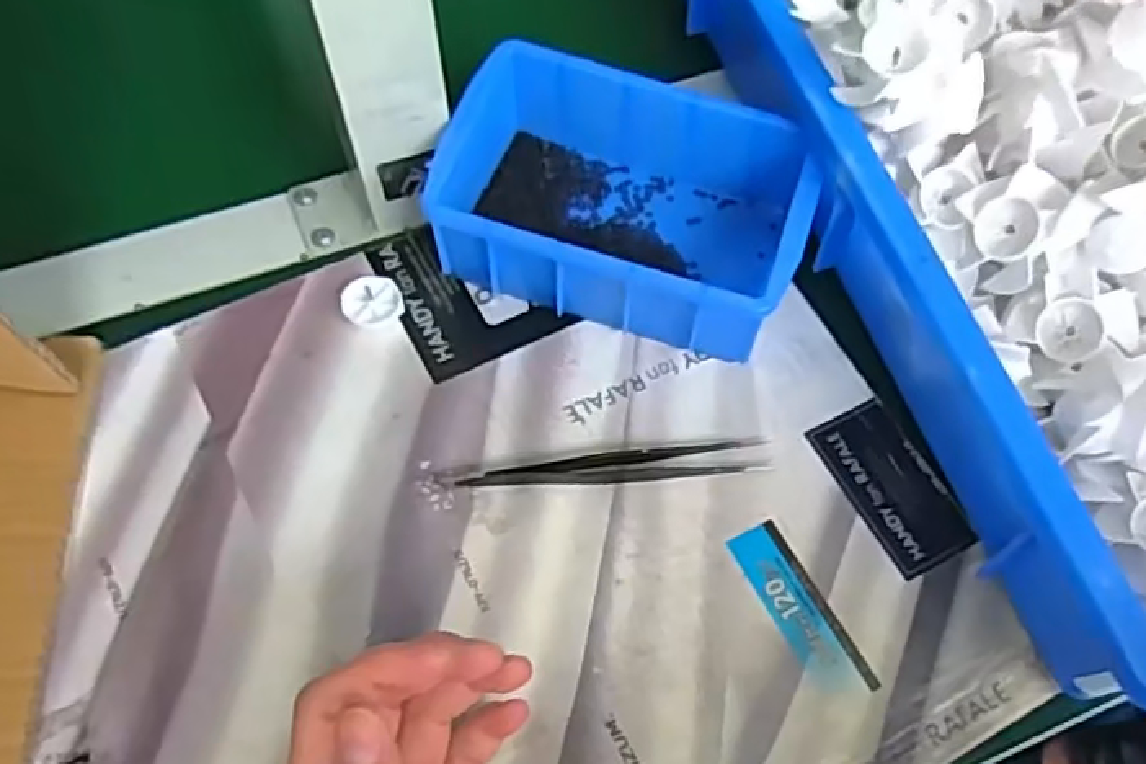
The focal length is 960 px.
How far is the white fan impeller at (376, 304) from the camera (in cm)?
40.3
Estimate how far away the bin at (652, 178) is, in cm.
40.3
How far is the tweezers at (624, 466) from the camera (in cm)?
38.1
